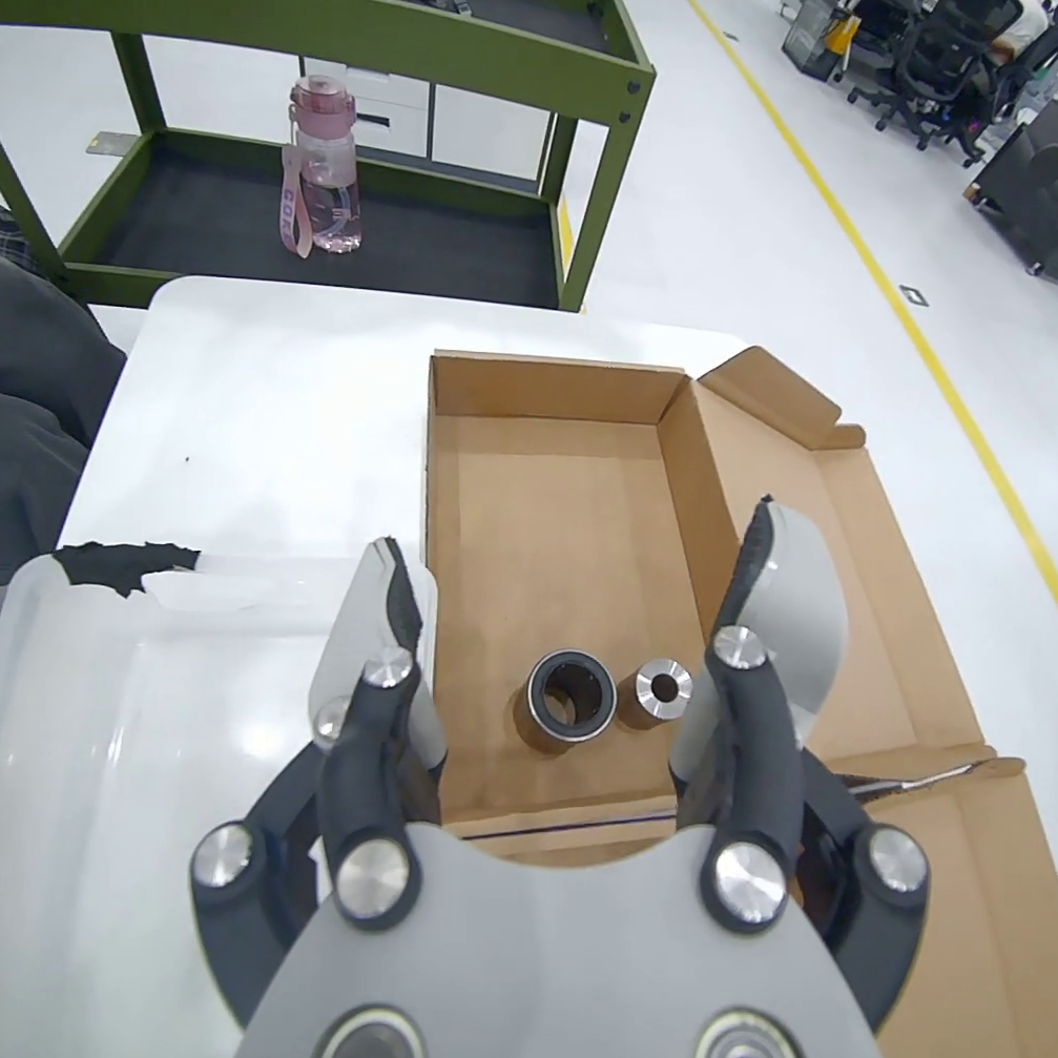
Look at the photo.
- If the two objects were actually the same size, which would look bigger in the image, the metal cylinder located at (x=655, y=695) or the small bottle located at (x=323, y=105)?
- the metal cylinder
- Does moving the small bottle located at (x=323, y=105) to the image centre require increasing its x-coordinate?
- yes
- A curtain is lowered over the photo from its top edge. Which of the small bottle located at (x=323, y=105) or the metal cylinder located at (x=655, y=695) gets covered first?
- the small bottle
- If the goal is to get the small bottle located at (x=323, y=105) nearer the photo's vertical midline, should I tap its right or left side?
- left
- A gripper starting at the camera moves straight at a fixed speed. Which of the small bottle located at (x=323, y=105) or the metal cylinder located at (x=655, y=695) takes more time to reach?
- the small bottle
